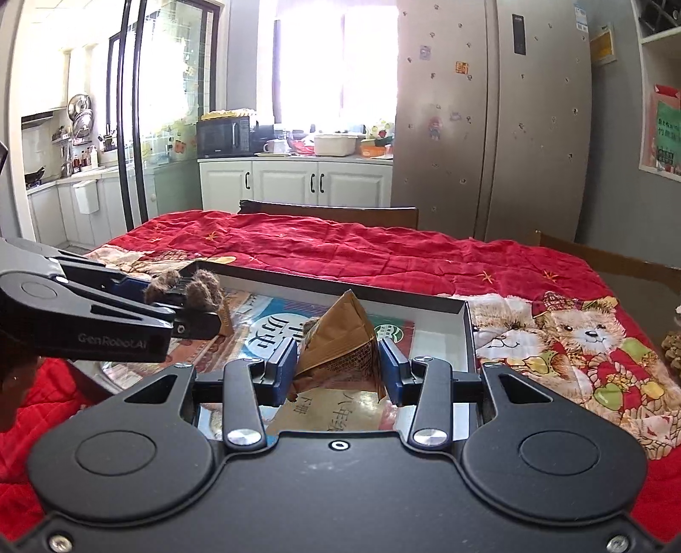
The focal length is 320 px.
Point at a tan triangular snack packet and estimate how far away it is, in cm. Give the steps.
Position in the image: (339, 350)
Endpoints: (338, 389), (346, 291)
Apparent span = √((346 - 338)² + (389 - 291)²) = 98 px
True span ≈ 4.2 cm
Distance = focal length · true span / apparent span = 320 · 4.2 / 98 = 13.7 cm
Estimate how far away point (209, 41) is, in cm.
184.6
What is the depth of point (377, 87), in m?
1.904
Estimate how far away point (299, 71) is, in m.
2.018
